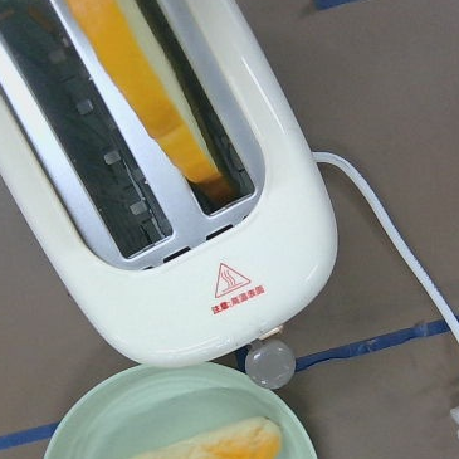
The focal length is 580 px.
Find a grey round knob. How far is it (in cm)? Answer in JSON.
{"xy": [270, 361], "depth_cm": 28.6}
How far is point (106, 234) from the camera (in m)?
0.264
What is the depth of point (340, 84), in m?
0.409
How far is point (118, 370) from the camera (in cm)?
42.4
